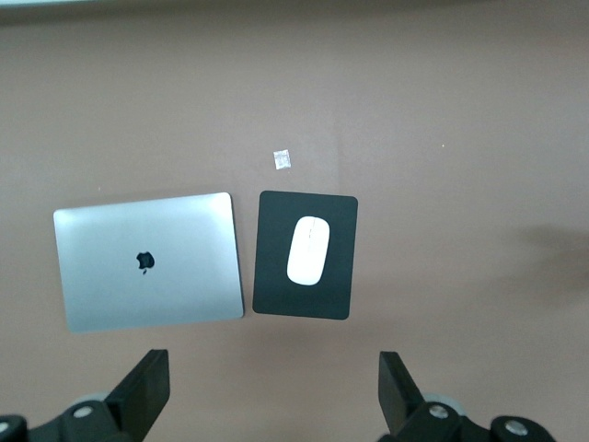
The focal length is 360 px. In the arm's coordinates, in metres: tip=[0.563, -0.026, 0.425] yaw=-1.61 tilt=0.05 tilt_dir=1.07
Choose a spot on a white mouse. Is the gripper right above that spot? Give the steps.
White mouse: at (309, 243)
Spot straight below the gripper: (302, 244)
Offset right in the image ≈ 0.012 m
Offset up in the image ≈ 0.002 m
Image right, in the arm's axes = (cos(yaw), sin(yaw)) = (cos(-1.61), sin(-1.61)) = (-0.039, -0.999)
Image up, in the arm's axes = (-sin(yaw), cos(yaw)) = (0.999, -0.039)
Move = offset right × image right + offset up × image up = 0.012 × (-0.039, -0.999) + 0.002 × (0.999, -0.039) = (0.002, -0.012) m
Goal = tip + move = (0.563, -0.026) + (0.002, -0.012) = (0.565, -0.038) m
Length of the move = √(0.002² + (-0.012)²) = 0.012 m
Lined up (within 0.02 m)? 0.012 < 0.02, so yes
